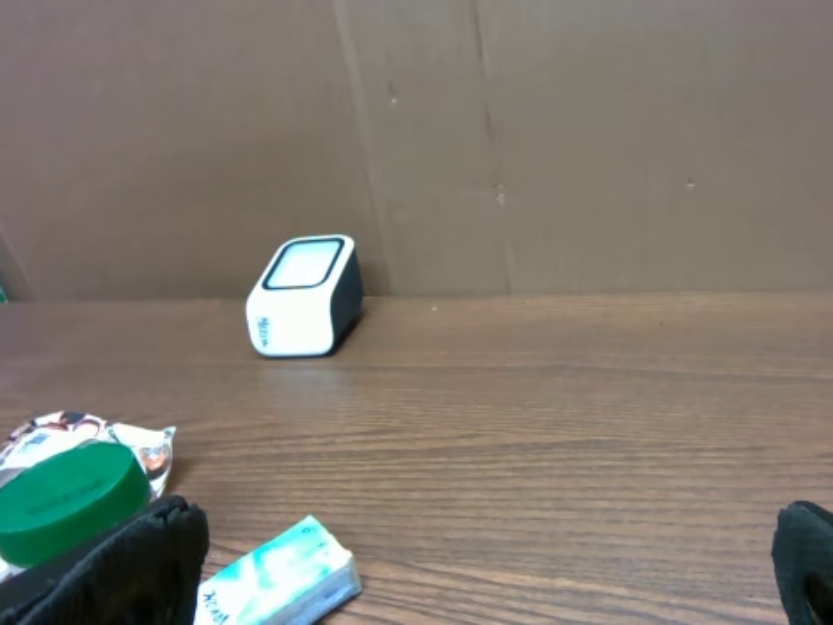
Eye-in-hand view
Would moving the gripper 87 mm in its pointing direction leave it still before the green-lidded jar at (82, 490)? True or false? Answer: True
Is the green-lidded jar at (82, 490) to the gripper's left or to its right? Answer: Left
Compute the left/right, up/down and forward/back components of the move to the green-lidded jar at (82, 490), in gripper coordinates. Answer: Left: 208 mm; down: 125 mm; forward: 148 mm
